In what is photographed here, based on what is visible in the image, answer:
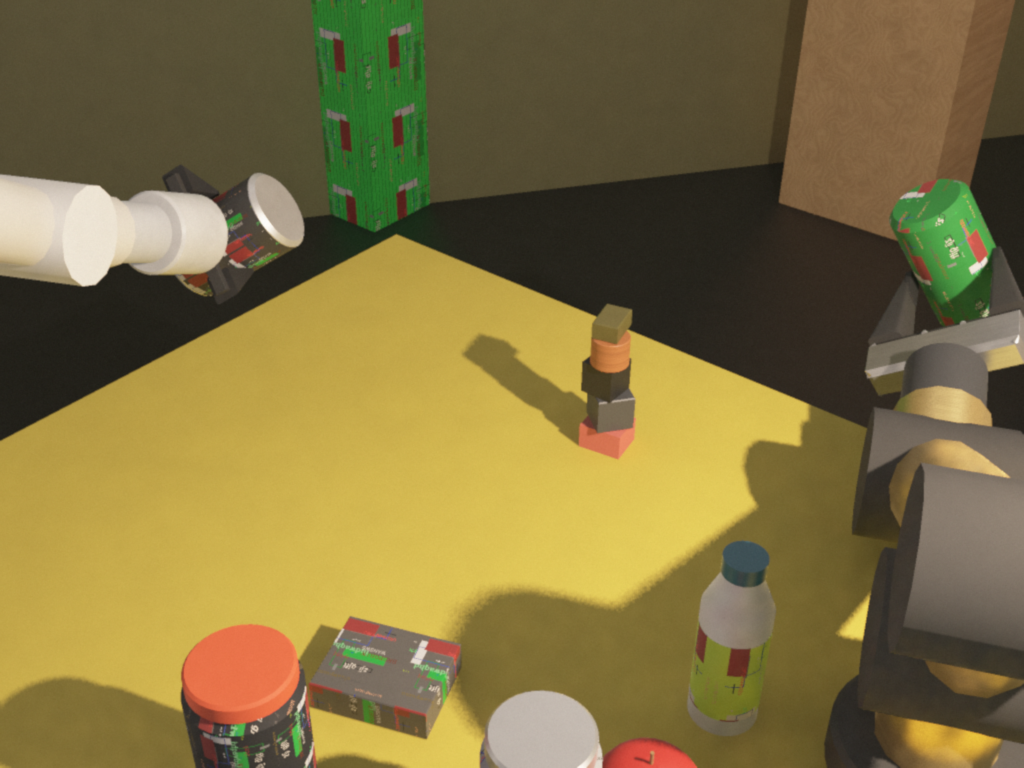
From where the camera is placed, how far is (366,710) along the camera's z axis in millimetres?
837

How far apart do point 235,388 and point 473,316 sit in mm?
268

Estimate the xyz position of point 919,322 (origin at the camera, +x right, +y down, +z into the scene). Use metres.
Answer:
(0.954, -0.144, 2.815)

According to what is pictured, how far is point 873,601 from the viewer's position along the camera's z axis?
2.550 feet

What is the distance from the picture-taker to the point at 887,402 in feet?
8.366

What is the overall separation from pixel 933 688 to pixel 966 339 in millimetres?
407

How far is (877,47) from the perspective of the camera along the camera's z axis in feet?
9.654

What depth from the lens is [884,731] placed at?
0.782 meters

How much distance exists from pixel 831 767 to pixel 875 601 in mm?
125

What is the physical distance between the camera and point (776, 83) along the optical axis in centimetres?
339.5

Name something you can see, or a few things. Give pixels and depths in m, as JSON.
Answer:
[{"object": "cube", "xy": [604, 381], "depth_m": 1.054}, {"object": "block", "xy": [611, 324], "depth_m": 1.027}]

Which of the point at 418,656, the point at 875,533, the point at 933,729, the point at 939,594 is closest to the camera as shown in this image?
the point at 939,594

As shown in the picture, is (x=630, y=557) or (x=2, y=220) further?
(x=630, y=557)

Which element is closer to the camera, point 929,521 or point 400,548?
point 929,521

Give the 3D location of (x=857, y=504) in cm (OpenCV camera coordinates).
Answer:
(27.4, 9.6, 95.4)

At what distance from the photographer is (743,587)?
0.773 m

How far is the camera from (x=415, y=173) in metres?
3.205

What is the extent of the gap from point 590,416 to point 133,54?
2.194 m
